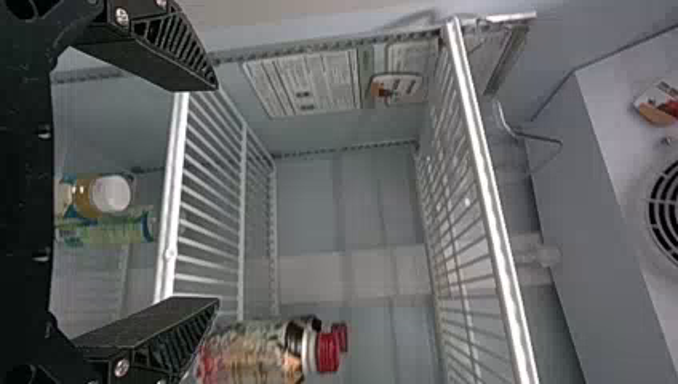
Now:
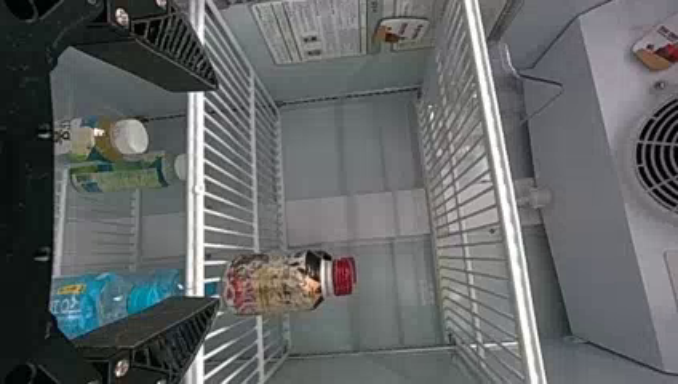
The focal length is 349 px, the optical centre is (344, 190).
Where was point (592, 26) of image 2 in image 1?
[590, 81]
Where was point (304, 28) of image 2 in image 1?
[296, 84]
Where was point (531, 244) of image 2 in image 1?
[542, 305]
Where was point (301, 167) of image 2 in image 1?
[296, 219]
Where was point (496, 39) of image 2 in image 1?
[493, 92]
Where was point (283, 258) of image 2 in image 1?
[262, 329]
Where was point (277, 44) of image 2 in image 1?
[270, 99]
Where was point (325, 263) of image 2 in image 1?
[308, 335]
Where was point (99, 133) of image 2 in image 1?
[78, 190]
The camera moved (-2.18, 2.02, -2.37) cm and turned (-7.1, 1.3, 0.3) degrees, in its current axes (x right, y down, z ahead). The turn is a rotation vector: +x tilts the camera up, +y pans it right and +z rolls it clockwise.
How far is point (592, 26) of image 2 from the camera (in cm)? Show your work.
Match in image 1: (590, 81)
Lens distortion: small
Corrected for the turn = (590, 81) rotated by (7.1, -1.3, -0.3) degrees = (589, 32)
Disparity in y = 32 - 26 = 6 px, too small to triangulate
Depth by eye: about 46.8 cm
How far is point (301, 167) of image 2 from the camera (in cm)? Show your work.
Match in image 1: (296, 219)
Lens distortion: small
Corrected for the turn = (296, 219) rotated by (7.1, -1.3, -0.3) degrees = (288, 176)
Disparity in x = 288 - 301 = -13 px
Pixels from centre = 288 - 344 = -56 px
Depth = (focal length * move right - pixels from centre * move ahead) / disparity = (349 * (-2.18) - (-56) * (-2.37)) / (-13) = (-760.82 - 132.72) / (-13) = -893.54 / (-13) = 68.7 cm
